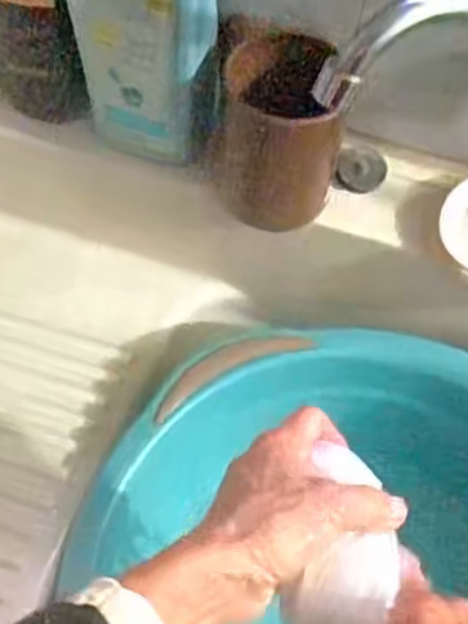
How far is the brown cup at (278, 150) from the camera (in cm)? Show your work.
Edge pixels: (281, 38), (254, 228)
Real size ~ 13.0 cm
Apparent size = sqrt((281 - 254)**2 + (228 - 38)**2) = 192 px
Focal length ~ 810 px
Depth = focal length * real size / apparent size = 810 * 13.0 / 192 = 54.8 cm
